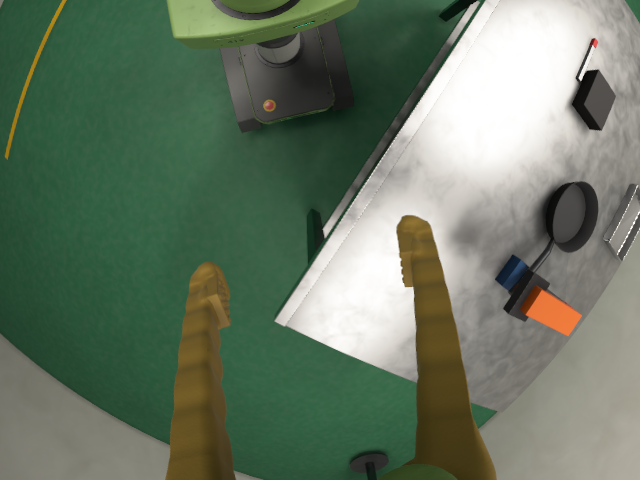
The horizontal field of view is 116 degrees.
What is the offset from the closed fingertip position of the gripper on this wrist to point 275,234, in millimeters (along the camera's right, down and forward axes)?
(-216, -38, 1389)

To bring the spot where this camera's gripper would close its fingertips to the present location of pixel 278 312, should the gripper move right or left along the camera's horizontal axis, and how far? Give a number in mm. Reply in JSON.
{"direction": "left", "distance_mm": 90}

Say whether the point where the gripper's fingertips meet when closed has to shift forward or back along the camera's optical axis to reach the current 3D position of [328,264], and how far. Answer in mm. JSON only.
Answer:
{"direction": "forward", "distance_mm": 496}

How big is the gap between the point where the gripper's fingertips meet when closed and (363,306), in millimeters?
563

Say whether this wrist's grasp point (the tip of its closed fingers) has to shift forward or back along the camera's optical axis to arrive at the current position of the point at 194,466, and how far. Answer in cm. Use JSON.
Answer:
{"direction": "back", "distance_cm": 11.9}

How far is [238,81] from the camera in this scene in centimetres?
117.7

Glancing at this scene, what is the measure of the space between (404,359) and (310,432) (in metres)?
1.76

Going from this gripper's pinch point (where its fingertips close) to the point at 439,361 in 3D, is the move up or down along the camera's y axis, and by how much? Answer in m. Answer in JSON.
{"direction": "down", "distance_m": 0.020}

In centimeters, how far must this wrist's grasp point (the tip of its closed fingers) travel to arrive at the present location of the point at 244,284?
154.1

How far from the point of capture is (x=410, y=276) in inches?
5.33

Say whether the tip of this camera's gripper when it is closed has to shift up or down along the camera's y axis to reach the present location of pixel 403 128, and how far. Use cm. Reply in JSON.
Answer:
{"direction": "up", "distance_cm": 22.9}

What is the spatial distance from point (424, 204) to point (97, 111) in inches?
65.29

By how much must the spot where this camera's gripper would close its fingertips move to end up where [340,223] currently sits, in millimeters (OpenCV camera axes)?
(47, -44, 462)

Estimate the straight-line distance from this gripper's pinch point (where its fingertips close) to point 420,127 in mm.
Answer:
515

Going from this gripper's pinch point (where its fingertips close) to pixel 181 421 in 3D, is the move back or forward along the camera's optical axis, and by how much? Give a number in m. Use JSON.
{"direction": "back", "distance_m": 0.106}

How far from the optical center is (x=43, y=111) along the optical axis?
48.80 inches

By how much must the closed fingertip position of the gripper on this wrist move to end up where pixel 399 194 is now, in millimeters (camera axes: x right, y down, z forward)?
(168, -103, 453)

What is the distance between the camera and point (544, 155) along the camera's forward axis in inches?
23.90

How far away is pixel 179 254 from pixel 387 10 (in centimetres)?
163.6

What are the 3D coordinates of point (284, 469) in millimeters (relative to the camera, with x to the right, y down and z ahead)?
(-313, 2026, 2267)
